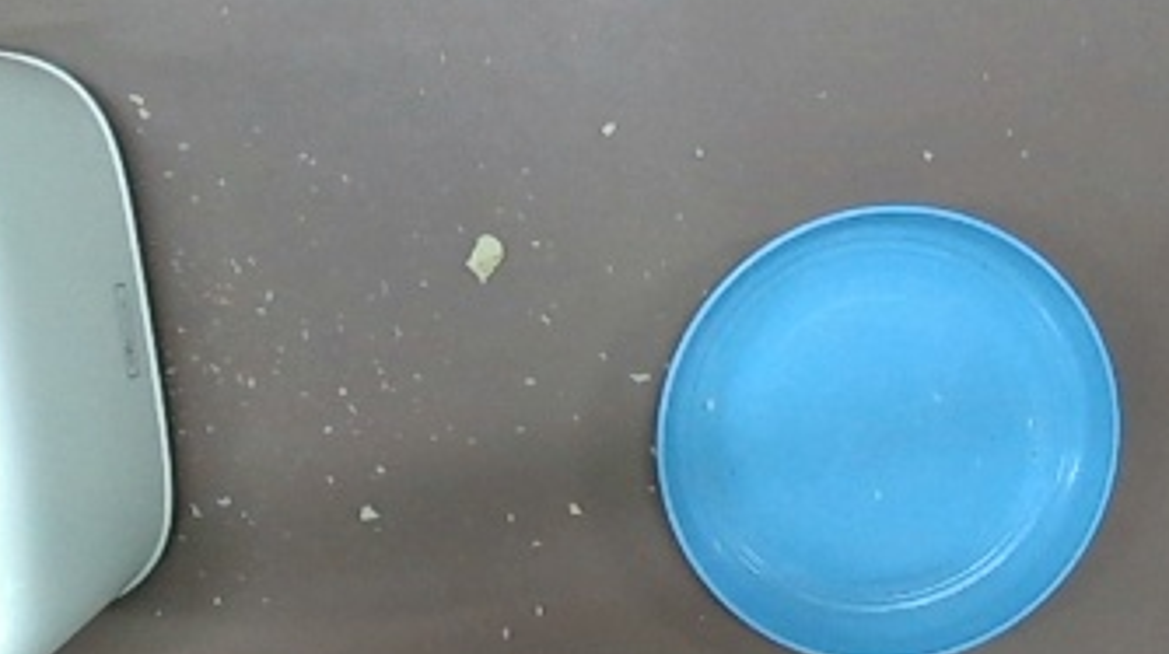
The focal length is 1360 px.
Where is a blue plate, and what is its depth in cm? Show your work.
Pixel: (887, 414)
Opposite edges: (659, 435), (1118, 435)
Span in pixels = 1118 - 659 = 459 px
Real span: about 19.9 cm
Depth = focal length * real span / span in pixels = 1360 * 19.9 / 459 = 59.0 cm
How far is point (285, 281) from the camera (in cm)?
57.8
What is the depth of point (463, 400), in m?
0.589
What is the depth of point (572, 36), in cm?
57.4
